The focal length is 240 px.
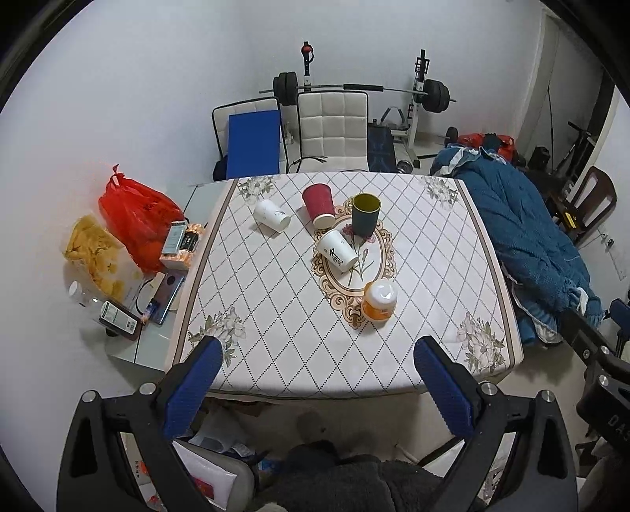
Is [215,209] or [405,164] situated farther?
[405,164]

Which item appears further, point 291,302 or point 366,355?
point 291,302

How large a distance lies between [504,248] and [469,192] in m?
0.516

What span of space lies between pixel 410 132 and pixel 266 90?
56.90 inches

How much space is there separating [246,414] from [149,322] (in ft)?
2.480

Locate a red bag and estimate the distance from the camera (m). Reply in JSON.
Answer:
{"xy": [133, 217], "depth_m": 0.539}

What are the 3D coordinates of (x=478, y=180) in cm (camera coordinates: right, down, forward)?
(117.3, -62.7, 138.4)

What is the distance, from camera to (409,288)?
570 mm

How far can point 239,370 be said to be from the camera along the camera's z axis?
48.2 cm

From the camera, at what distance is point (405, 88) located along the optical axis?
1.780 metres

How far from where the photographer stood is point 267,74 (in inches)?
66.51

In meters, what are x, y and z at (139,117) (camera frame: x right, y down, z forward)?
(-0.651, -0.551, 0.577)

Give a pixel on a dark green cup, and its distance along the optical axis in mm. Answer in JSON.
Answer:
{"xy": [365, 214], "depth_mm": 578}

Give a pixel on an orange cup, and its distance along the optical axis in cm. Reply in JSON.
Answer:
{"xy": [380, 300], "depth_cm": 46.3}

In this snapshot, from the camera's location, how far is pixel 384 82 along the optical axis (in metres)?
1.755

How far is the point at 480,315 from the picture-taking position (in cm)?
51.2

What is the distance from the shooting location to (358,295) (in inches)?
22.35

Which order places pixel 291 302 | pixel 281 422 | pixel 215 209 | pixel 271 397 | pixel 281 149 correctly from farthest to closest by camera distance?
1. pixel 281 149
2. pixel 281 422
3. pixel 215 209
4. pixel 291 302
5. pixel 271 397

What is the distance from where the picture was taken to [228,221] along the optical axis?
0.722 meters

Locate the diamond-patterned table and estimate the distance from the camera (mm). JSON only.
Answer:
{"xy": [275, 307], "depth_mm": 561}

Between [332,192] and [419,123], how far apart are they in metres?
2.201

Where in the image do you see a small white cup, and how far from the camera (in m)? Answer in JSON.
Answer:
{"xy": [272, 214], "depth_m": 0.645}

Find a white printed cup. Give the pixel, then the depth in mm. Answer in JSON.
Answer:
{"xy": [337, 251], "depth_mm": 569}
